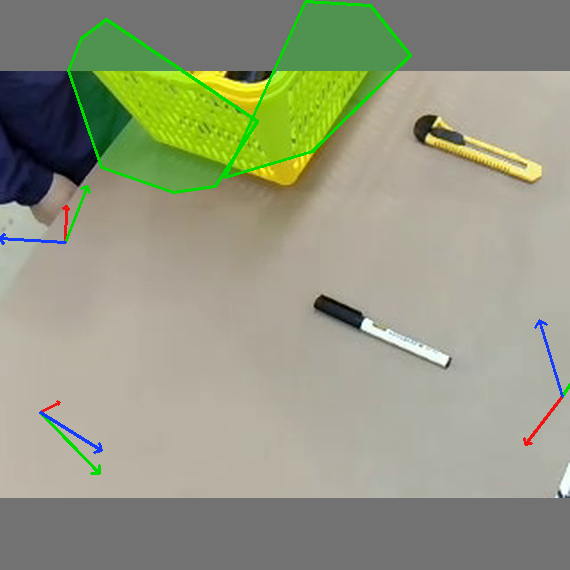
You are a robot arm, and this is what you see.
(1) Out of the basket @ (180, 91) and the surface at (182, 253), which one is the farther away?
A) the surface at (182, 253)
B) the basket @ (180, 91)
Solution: A
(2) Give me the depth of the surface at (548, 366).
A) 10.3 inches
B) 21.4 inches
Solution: B
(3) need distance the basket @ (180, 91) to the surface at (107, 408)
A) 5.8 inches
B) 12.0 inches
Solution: B
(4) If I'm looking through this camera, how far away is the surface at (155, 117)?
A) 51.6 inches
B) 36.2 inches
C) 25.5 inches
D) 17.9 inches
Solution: C
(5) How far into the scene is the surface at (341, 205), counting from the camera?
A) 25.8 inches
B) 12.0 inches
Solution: A
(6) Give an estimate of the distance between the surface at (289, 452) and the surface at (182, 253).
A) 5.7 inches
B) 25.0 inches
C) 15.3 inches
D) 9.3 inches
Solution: D
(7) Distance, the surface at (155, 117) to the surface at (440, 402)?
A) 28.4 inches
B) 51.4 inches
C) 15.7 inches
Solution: C
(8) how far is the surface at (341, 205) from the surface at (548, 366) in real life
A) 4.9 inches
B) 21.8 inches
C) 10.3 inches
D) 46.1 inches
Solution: C
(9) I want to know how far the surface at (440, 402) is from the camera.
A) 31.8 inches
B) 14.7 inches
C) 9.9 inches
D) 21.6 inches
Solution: D
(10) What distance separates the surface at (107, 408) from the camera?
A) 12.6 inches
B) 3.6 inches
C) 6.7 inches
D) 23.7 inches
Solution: D
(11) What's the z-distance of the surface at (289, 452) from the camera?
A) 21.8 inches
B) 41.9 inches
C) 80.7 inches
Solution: A
